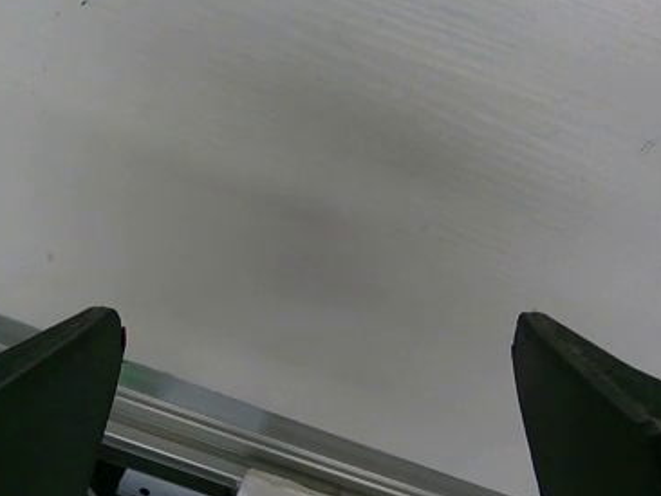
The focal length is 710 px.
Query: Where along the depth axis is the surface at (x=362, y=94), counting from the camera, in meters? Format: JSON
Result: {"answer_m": 0.29}
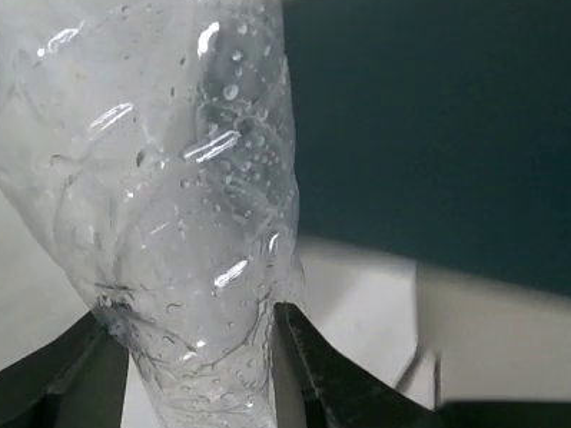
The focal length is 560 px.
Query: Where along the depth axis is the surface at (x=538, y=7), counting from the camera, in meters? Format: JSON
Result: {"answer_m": 0.22}
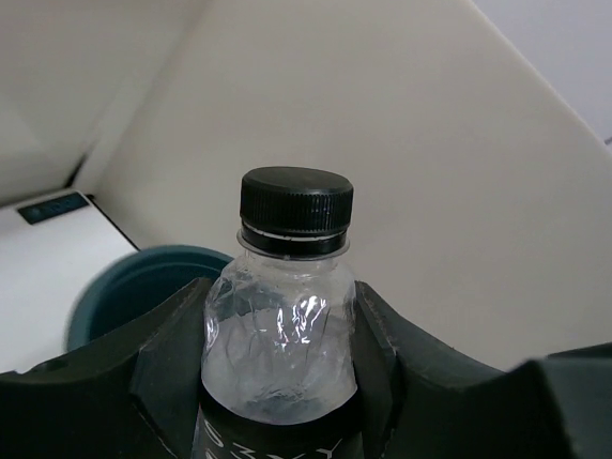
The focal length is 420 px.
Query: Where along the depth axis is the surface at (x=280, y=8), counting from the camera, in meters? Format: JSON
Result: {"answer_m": 0.52}
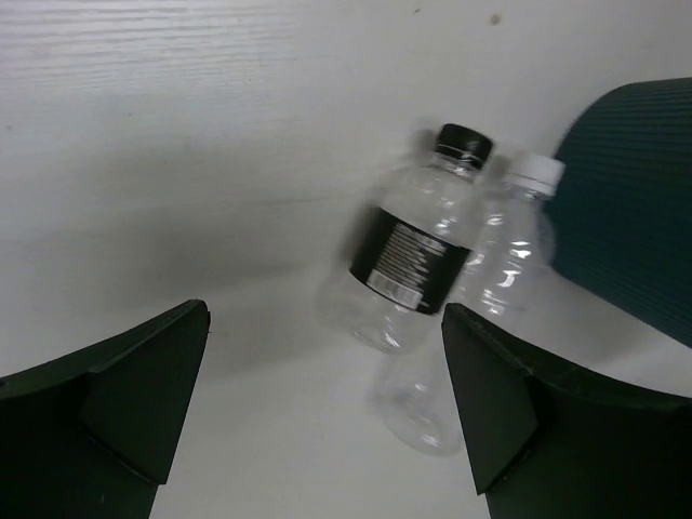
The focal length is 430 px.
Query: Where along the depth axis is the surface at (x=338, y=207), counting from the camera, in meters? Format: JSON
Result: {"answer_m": 0.26}
